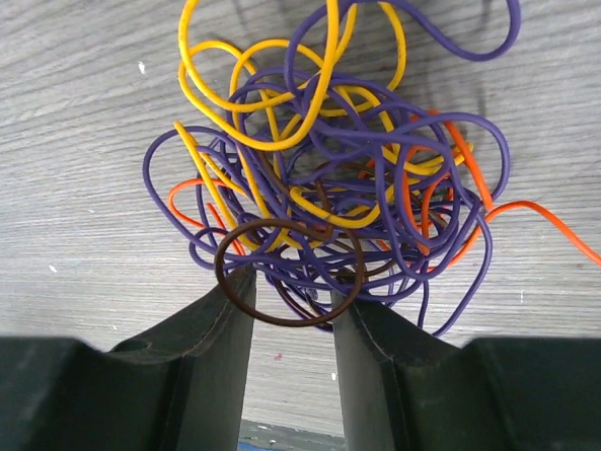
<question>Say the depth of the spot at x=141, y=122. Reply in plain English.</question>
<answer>Looks like 0.145 m.</answer>
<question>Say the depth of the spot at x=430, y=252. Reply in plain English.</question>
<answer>Looks like 0.114 m.</answer>
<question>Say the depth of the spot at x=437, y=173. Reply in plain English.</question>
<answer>Looks like 0.105 m.</answer>
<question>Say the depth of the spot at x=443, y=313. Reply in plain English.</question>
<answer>Looks like 0.172 m.</answer>
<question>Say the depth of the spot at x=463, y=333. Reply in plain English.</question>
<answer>Looks like 0.177 m.</answer>
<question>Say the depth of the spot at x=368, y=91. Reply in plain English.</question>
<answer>Looks like 0.104 m.</answer>
